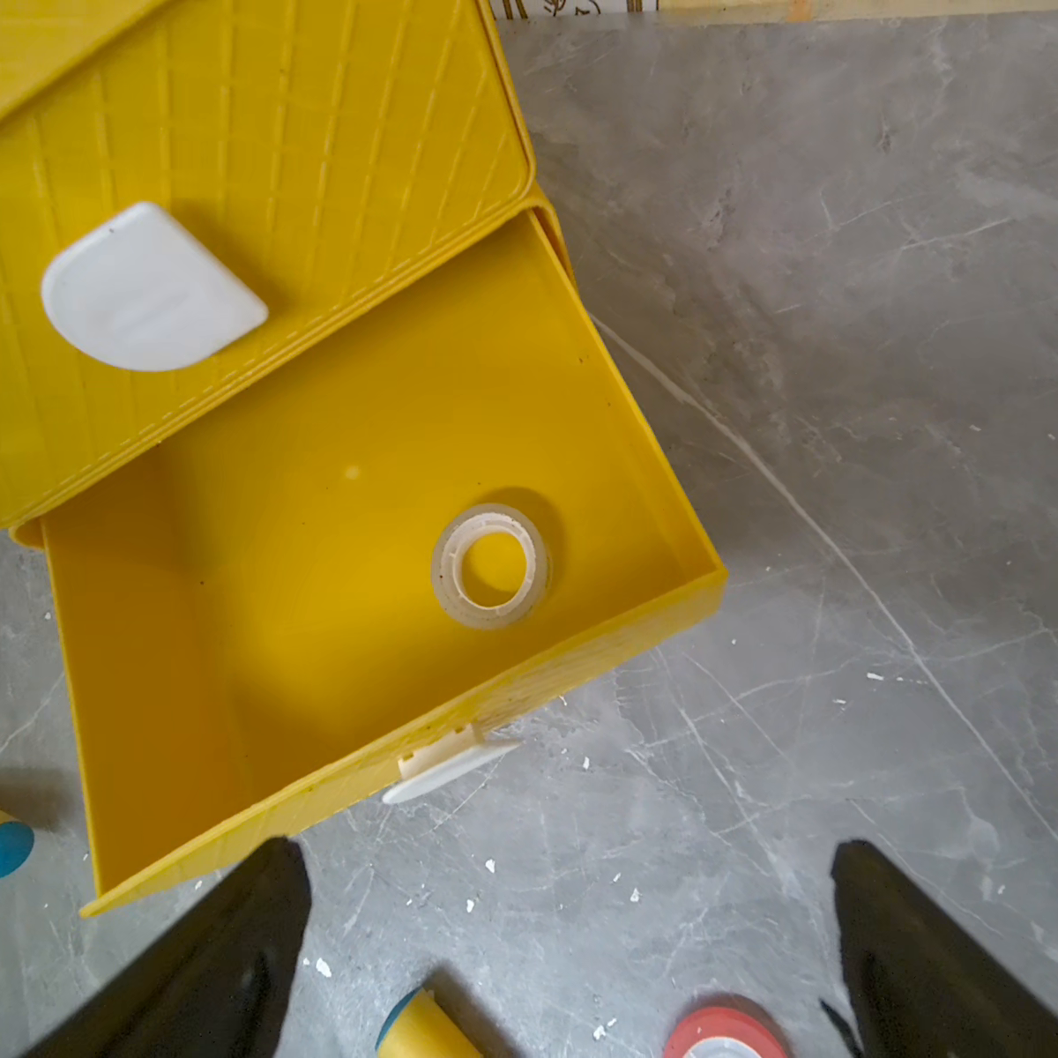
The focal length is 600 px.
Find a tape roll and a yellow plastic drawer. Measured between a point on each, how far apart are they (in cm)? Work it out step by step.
Tape roll: pixel (488, 519), depth ≈ 21.0 cm
Yellow plastic drawer: pixel (270, 659), depth ≈ 22.5 cm
Gap across the image ≈ 9.8 cm
Depth gap = 22.5 - 21.0 = 1.5 cm
Distance = √(gap across the image² + depth gap²) = √(9.8² + 1.5²) = 9.9 cm
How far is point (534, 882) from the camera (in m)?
0.26
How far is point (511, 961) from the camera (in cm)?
25.1
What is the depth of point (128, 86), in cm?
10.8
